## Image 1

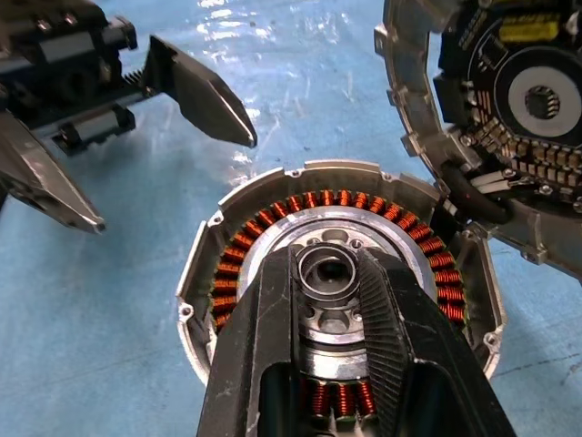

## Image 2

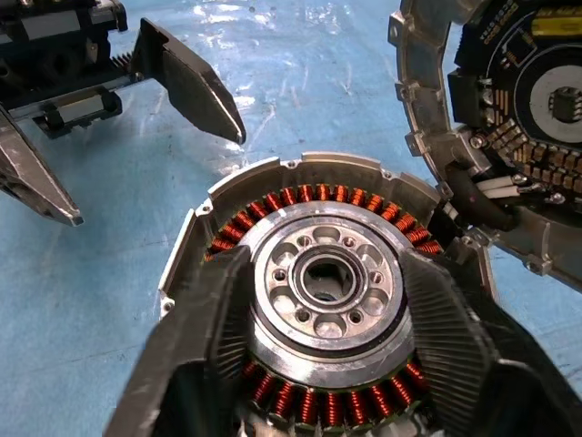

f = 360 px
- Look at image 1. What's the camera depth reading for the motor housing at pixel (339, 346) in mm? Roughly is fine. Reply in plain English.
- Depth: 89 millimeters.
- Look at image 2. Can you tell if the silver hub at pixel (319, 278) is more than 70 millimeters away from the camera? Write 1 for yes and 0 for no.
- 1
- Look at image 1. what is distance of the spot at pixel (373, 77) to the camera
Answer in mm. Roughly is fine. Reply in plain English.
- The spot at pixel (373, 77) sits about 231 millimeters away.
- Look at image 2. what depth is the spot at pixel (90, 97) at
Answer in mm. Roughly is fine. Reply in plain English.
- Roughly 164 millimeters from the viewpoint.
